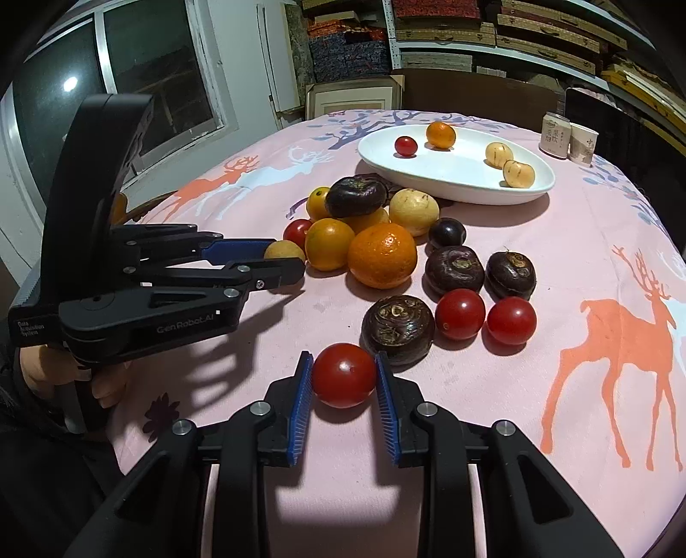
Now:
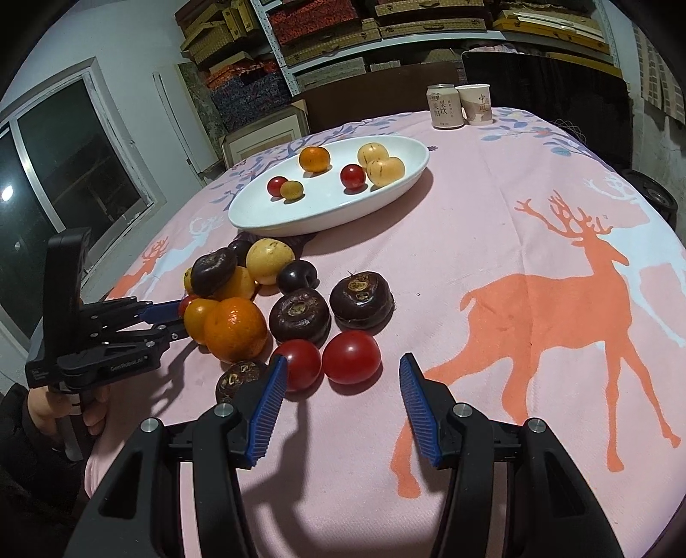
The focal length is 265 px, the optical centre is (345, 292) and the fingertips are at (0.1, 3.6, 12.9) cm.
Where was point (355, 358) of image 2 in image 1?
[520, 322]
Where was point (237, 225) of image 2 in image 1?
[374, 163]
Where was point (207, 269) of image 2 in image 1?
[351, 193]
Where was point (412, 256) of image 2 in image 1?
[542, 256]
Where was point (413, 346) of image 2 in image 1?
[550, 327]
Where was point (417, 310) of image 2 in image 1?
[549, 301]
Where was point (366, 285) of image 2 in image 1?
[523, 264]
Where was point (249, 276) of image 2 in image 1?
[390, 220]
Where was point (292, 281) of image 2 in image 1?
[449, 236]
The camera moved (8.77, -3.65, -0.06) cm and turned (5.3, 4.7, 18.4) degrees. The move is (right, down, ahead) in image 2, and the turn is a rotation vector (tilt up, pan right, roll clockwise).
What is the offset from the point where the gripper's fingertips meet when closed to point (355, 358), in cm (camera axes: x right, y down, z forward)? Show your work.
Same point in image 1: (520, 322)
Lens distortion: too large to triangulate
Depth ≈ 13.0 cm
Right of the camera = (x - centre x) * depth / focal length = (355 - 345) * 13.0 / 265 = 0.5 cm
Down from the camera = (y - centre y) * depth / focal length = (358 - 292) * 13.0 / 265 = 3.2 cm
Offset = (right, down, depth) - fingertips = (0.5, 3.2, 13.0) - (0.1, 3.6, 12.9) = (0.4, -0.4, 0.1) cm
Between the fingers? yes
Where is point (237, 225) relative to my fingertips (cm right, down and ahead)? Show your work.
Same point in image 1: (374, 163)
Lens distortion: too large to triangulate
Depth ≈ 25.3 cm
Right of the camera ≈ -11.3 cm
Down from the camera ≈ -6.9 cm
Offset = (right, down, depth) - fingertips = (-11.3, -6.9, 25.3) - (0.1, 3.6, 12.9) = (-11.4, -10.5, 12.4) cm
Between the fingers? no
